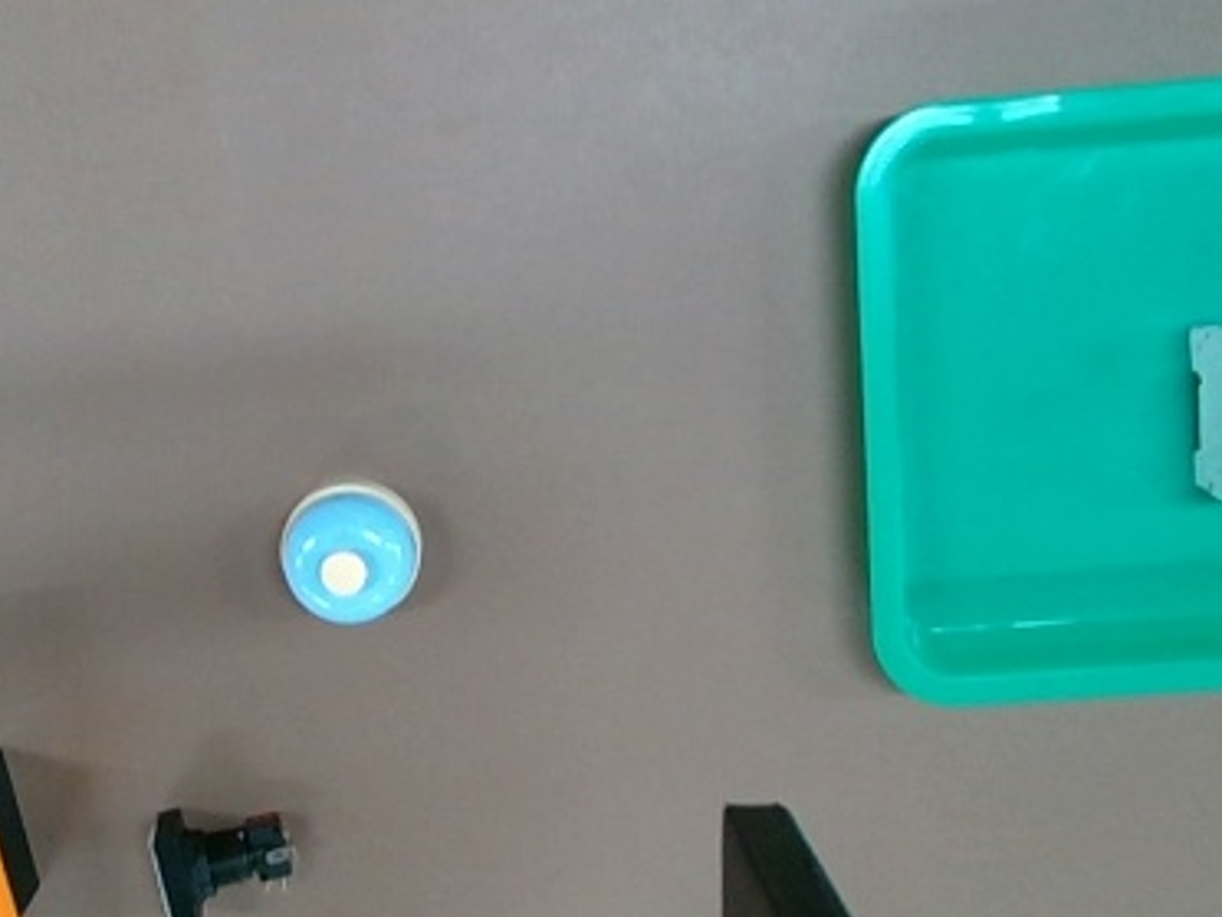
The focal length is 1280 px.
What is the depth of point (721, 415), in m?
0.58
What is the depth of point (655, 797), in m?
0.61
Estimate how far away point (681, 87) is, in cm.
55.5
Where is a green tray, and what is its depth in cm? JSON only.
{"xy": [1049, 241], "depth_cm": 55.8}
